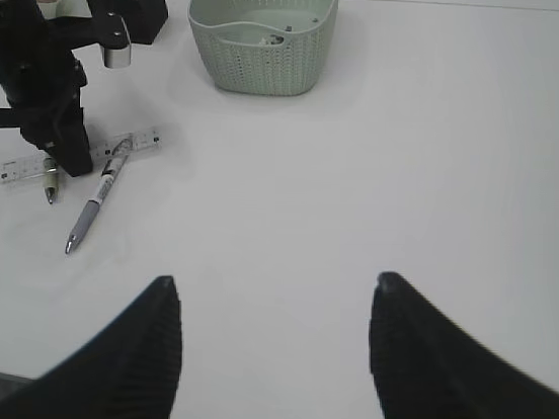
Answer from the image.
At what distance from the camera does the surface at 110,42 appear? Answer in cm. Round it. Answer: Maybe 40 cm.
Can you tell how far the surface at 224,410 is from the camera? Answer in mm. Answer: Depth: 364 mm.
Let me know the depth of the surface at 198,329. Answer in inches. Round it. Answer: Roughly 16 in from the viewpoint.
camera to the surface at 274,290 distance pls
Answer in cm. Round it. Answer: 42 cm, roughly.
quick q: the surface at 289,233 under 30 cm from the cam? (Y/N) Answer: N.
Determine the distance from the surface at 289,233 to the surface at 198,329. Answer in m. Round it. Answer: About 0.11 m.
